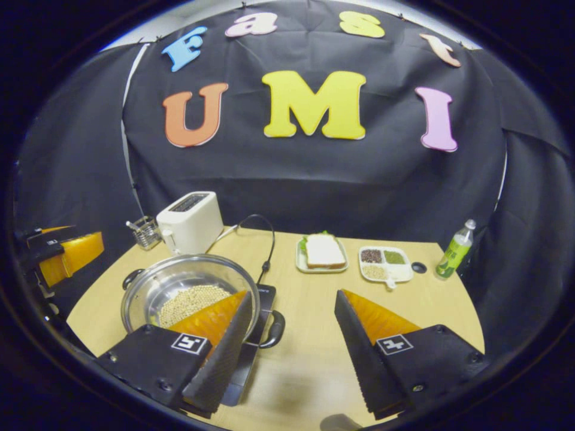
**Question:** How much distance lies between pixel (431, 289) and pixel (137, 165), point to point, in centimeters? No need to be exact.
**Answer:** 127

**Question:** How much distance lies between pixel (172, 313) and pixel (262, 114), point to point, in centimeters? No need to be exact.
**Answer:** 72

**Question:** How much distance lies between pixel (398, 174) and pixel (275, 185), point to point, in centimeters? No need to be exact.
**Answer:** 48

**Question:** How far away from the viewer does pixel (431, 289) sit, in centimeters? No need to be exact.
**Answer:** 39

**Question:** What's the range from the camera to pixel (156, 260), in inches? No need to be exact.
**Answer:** 20

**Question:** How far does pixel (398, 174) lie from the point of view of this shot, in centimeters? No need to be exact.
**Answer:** 63

